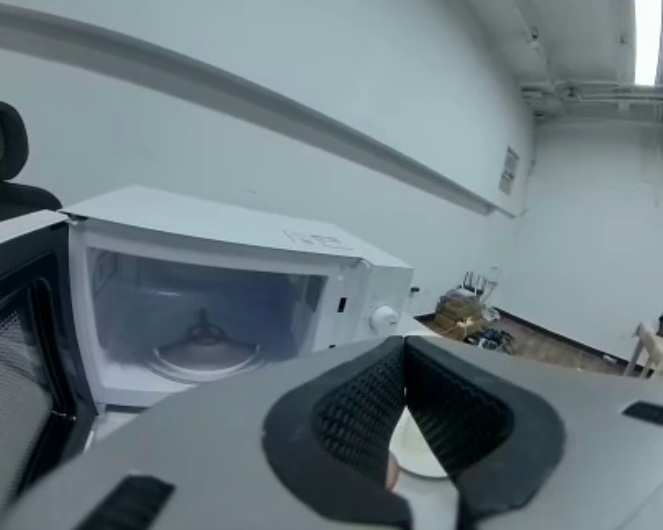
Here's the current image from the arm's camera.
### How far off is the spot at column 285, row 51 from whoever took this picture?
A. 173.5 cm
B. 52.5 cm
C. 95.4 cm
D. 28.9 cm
C

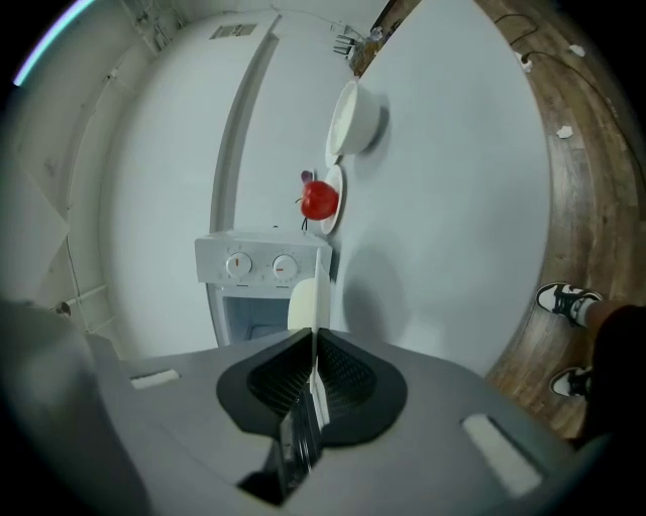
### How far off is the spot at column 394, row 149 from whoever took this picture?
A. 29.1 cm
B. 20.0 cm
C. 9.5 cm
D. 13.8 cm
D

